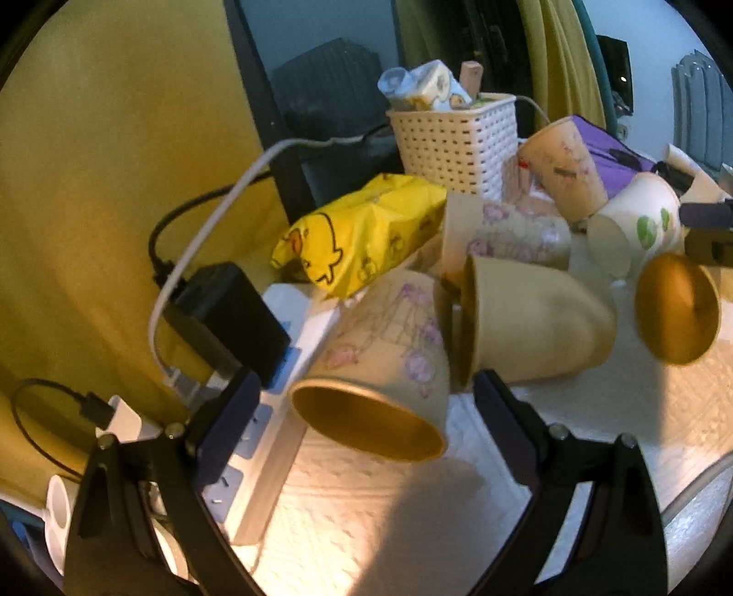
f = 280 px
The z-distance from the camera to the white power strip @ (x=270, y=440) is 129 mm.
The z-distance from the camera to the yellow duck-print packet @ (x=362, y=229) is 170 mm.
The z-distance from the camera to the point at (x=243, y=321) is 132 mm.
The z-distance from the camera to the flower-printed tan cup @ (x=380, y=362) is 99 mm.
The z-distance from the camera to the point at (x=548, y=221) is 144 mm.
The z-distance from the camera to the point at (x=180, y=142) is 103 mm.
